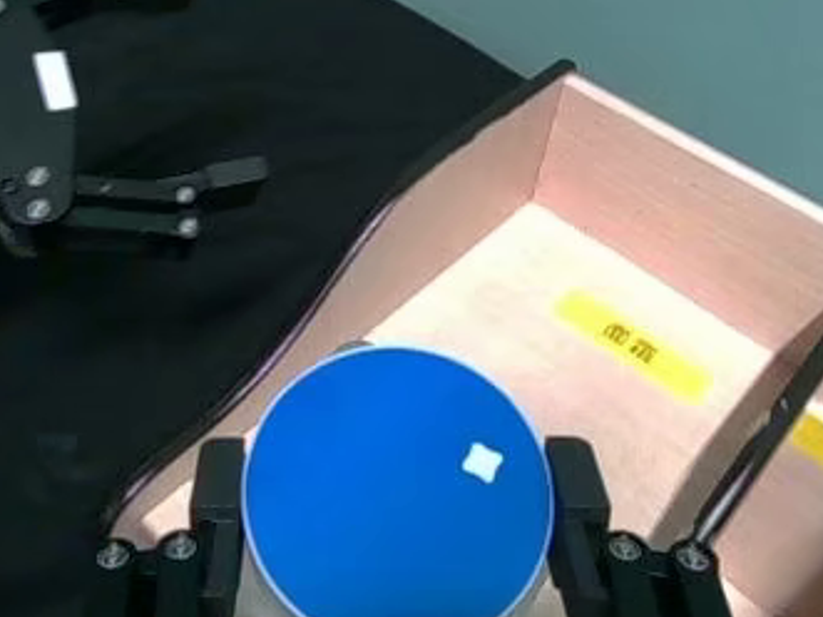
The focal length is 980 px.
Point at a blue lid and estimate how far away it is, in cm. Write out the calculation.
Pixel: (396, 476)
Endpoints: (244, 498), (550, 498)
Apparent span = 550 - 244 = 306 px
Physical span ~ 4.6 cm
Depth = focal length * physical span / apparent span = 980 * 4.6 / 306 = 14.7 cm
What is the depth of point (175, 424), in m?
0.362
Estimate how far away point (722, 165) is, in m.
0.285
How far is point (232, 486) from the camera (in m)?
0.149
